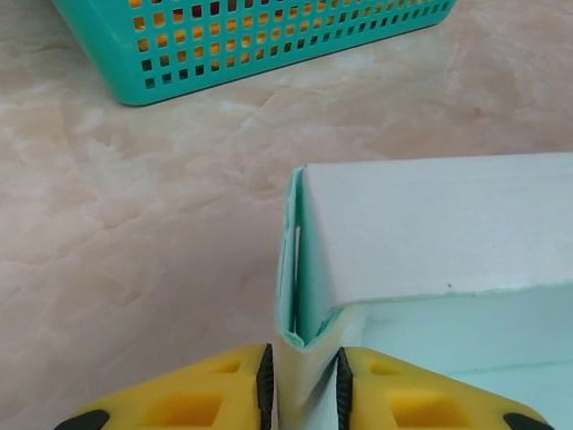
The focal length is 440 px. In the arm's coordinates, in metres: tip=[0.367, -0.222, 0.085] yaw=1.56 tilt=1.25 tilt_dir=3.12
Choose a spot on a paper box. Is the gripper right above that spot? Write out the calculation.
Paper box: pixel (487, 226)
Where the gripper would land: (305, 367)
Gap right in the picture ≈ 0.033 m
Gap up in the picture ≈ 0.014 m
Picture right, in the arm's axes = (cos(yaw), sin(yaw)) = (cos(1.56), sin(1.56)) = (0.011, 1.000)
Picture up, in the arm's axes = (-sin(yaw), cos(yaw)) = (-1.000, 0.011)
Move = gap right × picture right + gap up × picture up = 0.033 × (0.011, 1.000) + 0.014 × (-1.000, 0.011) = (-0.014, 0.033) m
Target = tip + move = (0.367, -0.222) + (-0.014, 0.033) = (0.353, -0.189) m
Length of the move = √((-0.014)² + 0.033²) = 0.036 m
Lined up (within 0.02 m)? 0.036 ≥ 0.02, so no
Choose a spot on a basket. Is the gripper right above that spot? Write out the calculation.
Basket: pixel (288, 27)
Where the gripper would land: (305, 367)
Gap right in the picture ≈ -0.011 m
Gap up in the picture ≈ 0.244 m
Picture right, in the arm's axes = (cos(yaw), sin(yaw)) = (cos(1.56), sin(1.56)) = (0.011, 1.000)
Picture up, in the arm's axes = (-sin(yaw), cos(yaw)) = (-1.000, 0.011)
Move = gap right × picture right + gap up × picture up = -0.011 × (0.011, 1.000) + 0.244 × (-1.000, 0.011) = (-0.244, -0.008) m
Target = tip + move = (0.367, -0.222) + (-0.244, -0.008) = (0.123, -0.230) m
Length of the move = √((-0.244)² + (-0.008)²) = 0.244 m
Lined up (within 0.02 m)? 0.244 ≥ 0.02, so no
